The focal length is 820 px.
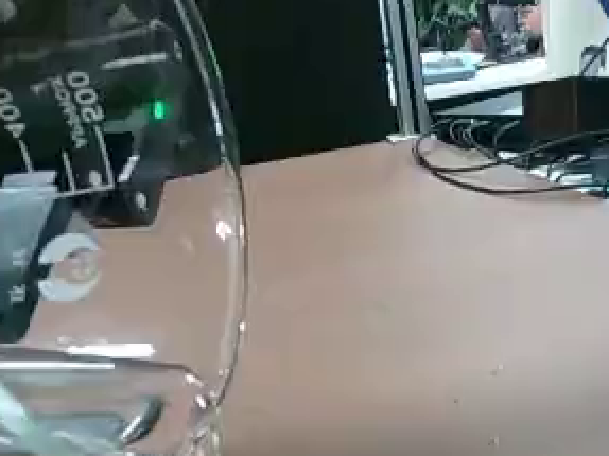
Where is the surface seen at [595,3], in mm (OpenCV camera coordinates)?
(517, -398, 1466)

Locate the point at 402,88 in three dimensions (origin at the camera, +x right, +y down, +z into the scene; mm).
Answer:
(165, -231, 1395)

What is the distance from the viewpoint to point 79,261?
0.249 m

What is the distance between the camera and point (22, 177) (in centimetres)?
25.4

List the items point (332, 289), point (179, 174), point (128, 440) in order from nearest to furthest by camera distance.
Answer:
1. point (128, 440)
2. point (179, 174)
3. point (332, 289)

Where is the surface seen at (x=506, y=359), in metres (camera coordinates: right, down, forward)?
(0.128, 0.083, 0.508)

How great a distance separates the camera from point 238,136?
1351 millimetres

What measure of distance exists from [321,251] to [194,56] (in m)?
0.556

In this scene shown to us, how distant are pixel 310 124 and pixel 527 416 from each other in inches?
38.84

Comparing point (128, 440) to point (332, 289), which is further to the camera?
point (332, 289)

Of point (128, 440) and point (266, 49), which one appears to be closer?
point (128, 440)

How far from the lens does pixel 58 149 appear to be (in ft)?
0.844

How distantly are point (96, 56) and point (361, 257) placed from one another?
20.97 inches

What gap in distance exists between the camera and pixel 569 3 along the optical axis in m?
1.478

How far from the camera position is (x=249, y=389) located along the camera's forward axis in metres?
0.530

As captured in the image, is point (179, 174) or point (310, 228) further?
point (310, 228)

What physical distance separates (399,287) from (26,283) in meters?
0.461

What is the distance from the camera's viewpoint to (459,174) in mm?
1051

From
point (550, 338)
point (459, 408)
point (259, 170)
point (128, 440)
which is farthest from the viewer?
point (259, 170)

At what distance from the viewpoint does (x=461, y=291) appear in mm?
644

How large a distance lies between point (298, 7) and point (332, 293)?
763mm

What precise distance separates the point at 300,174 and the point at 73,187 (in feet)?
3.202

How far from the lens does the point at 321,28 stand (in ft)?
4.445
